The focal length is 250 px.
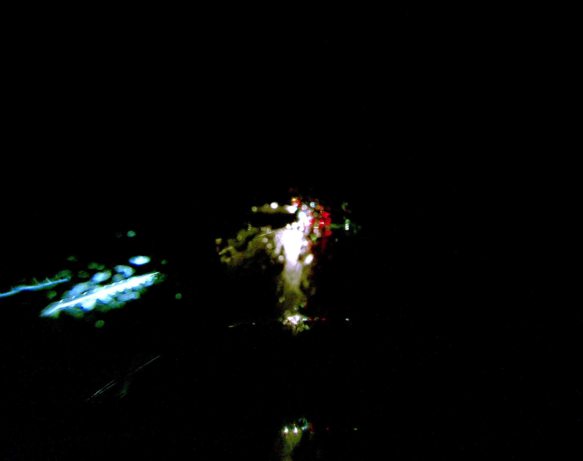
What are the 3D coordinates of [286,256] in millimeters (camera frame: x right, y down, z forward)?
(-212, 1078, 10498)

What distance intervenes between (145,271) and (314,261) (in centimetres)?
556

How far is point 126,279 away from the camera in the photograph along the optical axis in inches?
174

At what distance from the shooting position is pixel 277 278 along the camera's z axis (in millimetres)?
6875

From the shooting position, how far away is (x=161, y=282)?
4524mm

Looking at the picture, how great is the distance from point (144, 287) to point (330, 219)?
68.7 ft

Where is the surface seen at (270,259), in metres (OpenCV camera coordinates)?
(-0.80, 1.07, 9.67)

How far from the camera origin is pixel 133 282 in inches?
172

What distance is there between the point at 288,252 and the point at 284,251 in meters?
0.18

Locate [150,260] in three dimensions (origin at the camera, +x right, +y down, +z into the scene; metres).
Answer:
(-2.28, 0.48, 4.31)

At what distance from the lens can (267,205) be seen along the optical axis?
24993 millimetres

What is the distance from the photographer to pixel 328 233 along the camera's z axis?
24.7m

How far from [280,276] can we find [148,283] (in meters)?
3.46

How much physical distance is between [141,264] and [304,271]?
4.19 meters

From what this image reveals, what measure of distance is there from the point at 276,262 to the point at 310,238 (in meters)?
16.1

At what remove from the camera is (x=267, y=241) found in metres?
25.1

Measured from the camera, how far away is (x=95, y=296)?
4.34 m

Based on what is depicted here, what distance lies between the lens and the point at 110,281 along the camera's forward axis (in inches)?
171
